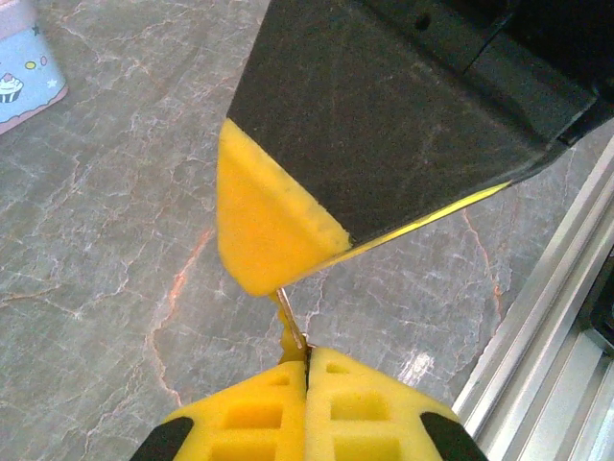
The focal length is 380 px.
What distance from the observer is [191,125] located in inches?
10.56

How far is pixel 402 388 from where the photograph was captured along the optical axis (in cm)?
7.1

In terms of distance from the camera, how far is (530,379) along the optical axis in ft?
0.868

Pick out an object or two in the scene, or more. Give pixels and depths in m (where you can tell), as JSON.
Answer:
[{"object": "key", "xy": [291, 324]}, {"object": "aluminium rail", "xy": [537, 327], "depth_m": 0.281}]

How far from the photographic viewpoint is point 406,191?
0.204 feet

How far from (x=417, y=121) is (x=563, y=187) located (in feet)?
1.154

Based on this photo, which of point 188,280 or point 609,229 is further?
point 609,229

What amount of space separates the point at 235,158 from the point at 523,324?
11.18 inches

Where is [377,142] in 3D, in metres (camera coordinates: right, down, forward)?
(0.013, -0.015, 0.064)

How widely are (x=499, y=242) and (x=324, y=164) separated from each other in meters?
0.278

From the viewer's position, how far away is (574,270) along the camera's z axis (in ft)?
1.013

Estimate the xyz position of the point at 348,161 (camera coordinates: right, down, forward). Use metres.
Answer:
(0.008, -0.012, 0.065)

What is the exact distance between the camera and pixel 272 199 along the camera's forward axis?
7.0cm

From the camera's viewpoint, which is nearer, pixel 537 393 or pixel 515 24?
pixel 515 24

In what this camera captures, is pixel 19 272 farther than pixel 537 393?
No

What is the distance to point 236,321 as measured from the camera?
0.753 feet

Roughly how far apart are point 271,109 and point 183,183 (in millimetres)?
196

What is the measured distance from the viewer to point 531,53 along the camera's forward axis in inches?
2.37
